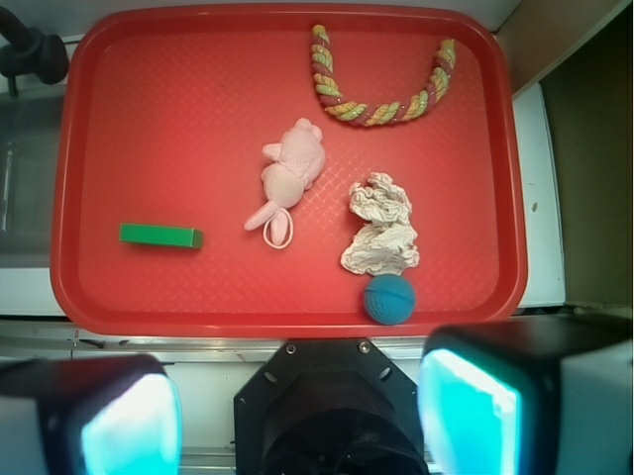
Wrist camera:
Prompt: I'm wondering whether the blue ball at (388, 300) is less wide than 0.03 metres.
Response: No

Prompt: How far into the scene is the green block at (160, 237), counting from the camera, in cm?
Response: The camera is 25.6 centimetres from the green block at (160, 237).

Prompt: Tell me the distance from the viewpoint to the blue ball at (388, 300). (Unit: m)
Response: Looks like 0.266 metres.

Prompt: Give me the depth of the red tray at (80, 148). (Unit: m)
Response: Around 0.283 metres.

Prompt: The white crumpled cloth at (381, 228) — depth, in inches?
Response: I'd estimate 10.8 inches.

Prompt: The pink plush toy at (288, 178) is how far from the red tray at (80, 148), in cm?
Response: That's roughly 19.3 centimetres.

